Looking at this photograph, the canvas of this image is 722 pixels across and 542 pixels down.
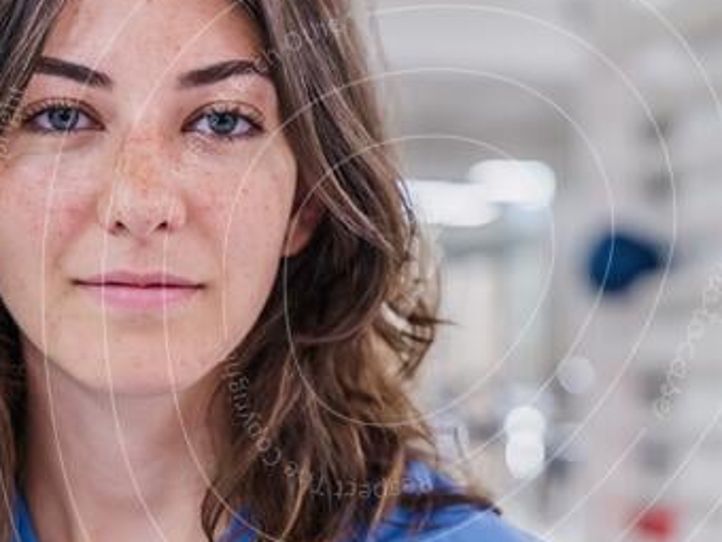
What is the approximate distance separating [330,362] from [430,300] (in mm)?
74

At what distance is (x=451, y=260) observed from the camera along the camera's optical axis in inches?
29.2

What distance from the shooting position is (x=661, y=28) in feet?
3.76

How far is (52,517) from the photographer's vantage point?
26.5 inches

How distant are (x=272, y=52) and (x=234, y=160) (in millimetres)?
49

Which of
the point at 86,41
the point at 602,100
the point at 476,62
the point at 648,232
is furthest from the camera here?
the point at 648,232

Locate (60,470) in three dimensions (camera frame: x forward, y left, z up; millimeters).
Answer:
(675, 140, -94)

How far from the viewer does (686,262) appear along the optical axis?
131cm

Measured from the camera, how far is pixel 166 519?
2.20 ft

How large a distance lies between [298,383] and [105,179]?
135mm

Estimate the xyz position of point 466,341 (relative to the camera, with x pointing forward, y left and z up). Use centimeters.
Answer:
(75, -6, -4)

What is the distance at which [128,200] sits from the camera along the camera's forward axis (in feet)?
2.01

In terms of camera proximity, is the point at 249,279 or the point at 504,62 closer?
the point at 249,279

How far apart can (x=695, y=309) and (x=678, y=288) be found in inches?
2.2

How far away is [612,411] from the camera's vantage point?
133 centimetres

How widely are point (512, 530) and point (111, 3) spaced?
0.96ft

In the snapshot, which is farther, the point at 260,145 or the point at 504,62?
the point at 504,62

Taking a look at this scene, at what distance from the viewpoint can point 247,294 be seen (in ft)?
2.11

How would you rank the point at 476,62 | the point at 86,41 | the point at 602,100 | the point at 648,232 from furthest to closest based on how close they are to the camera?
the point at 648,232
the point at 602,100
the point at 476,62
the point at 86,41

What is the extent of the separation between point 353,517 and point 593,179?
1.41 feet

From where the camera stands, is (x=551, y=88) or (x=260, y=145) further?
(x=551, y=88)

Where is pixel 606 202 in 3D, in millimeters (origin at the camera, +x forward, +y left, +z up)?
(1102, -189, 52)

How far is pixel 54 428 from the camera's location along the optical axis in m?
0.67
